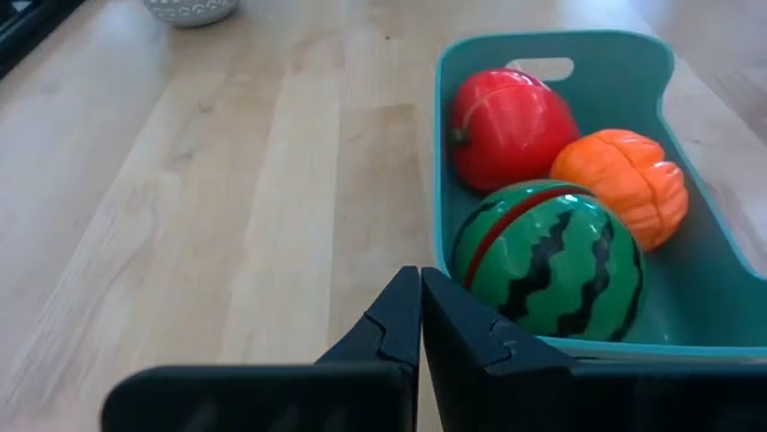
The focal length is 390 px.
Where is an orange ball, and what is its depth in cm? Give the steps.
Pixel: (614, 162)
Opposite edges: (579, 140), (681, 220)
Apparent span = sqrt((681 - 579)^2 + (220 - 140)^2) = 130 px
Actual span: about 4.7 cm
Depth = focal length * actual span / apparent span = 390 * 4.7 / 130 = 14.1 cm
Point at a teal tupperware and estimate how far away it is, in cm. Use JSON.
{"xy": [701, 323], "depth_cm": 13.8}
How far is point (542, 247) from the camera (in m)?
0.116
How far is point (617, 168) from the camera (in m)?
0.143
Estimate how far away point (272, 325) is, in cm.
16.9
